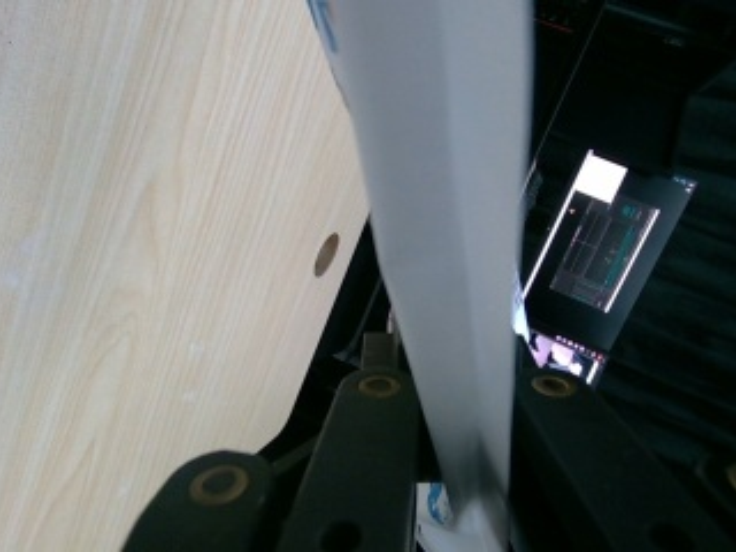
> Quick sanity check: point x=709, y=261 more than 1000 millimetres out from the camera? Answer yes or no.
Yes.
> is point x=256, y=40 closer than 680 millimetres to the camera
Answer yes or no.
Yes.
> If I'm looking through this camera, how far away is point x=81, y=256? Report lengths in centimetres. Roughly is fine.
23
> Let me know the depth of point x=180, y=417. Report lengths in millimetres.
372
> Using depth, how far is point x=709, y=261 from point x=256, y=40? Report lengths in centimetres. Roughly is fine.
233
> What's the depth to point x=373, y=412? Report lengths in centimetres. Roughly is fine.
7
